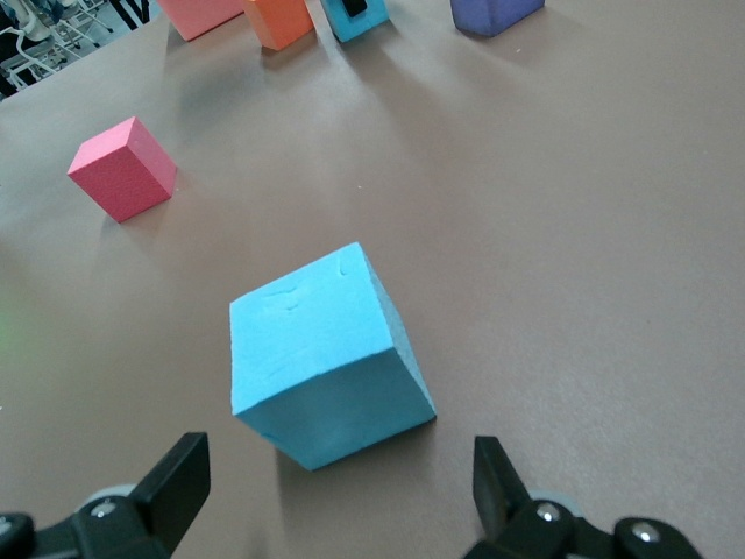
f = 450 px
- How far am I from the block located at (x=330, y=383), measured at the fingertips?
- 0.9 inches
